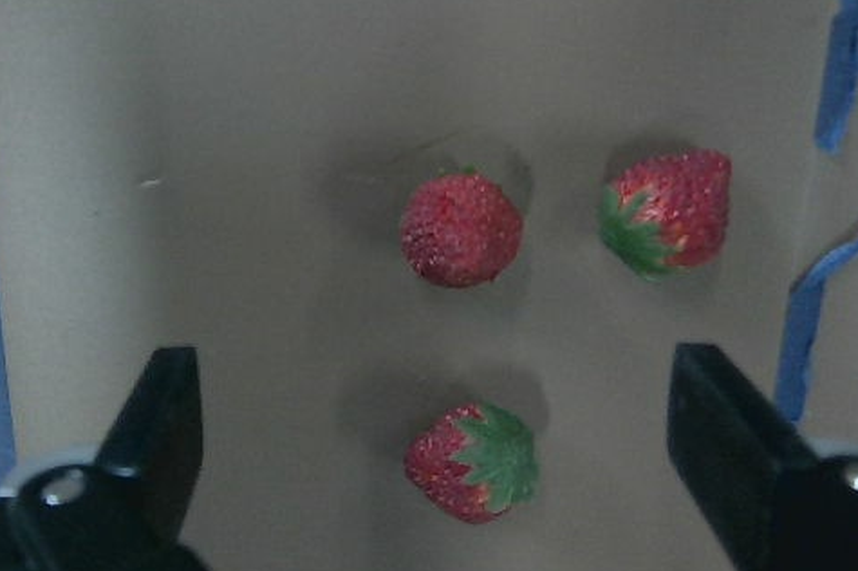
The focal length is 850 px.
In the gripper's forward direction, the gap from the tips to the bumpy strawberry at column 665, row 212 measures 5.6 centimeters.
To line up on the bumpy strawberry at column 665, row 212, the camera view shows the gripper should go up.
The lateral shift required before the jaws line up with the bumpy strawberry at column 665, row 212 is 6.0 centimeters to the right.
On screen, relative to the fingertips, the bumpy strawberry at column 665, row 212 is higher.
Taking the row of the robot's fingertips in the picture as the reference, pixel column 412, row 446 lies below it.
